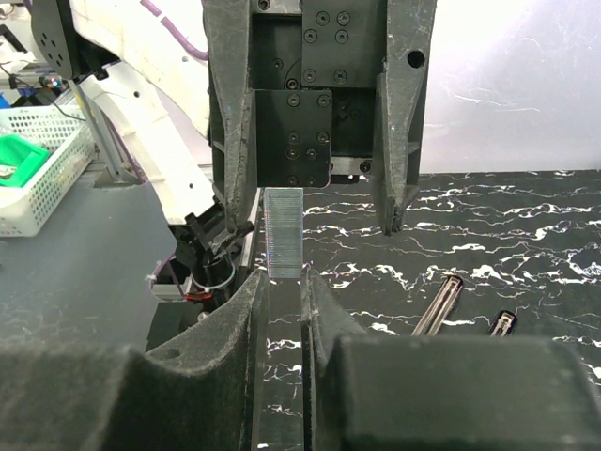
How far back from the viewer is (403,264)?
633 millimetres

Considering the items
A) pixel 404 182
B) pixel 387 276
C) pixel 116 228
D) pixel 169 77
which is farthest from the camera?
pixel 116 228

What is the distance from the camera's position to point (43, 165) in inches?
28.35

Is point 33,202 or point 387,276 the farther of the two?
point 33,202

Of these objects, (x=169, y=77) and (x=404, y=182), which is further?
(x=169, y=77)

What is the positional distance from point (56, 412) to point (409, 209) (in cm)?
72.8

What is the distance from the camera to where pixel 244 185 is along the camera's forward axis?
149 mm

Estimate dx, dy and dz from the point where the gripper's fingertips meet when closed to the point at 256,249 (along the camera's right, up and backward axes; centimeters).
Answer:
(-6.7, -2.1, -53.2)

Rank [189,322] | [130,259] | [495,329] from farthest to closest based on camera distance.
[130,259] → [189,322] → [495,329]

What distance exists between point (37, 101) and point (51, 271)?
0.758m

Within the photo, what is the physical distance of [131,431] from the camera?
0.041m

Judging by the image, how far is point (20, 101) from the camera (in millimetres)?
1190

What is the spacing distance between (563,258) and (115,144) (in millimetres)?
820

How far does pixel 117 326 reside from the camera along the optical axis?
0.581 m

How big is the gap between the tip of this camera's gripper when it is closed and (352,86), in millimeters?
93

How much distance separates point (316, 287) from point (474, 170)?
2.539 ft

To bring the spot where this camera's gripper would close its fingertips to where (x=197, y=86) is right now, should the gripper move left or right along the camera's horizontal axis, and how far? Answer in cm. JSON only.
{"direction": "left", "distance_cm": 8.0}

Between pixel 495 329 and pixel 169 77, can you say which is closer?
pixel 169 77

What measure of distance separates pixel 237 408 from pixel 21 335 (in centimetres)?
63.5

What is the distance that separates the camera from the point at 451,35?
66.8 cm

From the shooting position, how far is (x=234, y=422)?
0.268ft

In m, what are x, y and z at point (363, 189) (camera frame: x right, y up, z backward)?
(0.121, 0.069, -0.778)

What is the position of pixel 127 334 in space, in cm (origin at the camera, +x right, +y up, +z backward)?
(-24.2, -15.3, -56.9)

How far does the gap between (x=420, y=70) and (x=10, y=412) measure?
173 mm

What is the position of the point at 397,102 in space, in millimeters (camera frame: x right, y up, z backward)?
(39, 48, -161)

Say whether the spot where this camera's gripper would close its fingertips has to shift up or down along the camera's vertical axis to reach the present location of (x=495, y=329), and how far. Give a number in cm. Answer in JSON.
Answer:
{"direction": "down", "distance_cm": 11.6}

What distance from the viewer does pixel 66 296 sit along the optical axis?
2.064ft
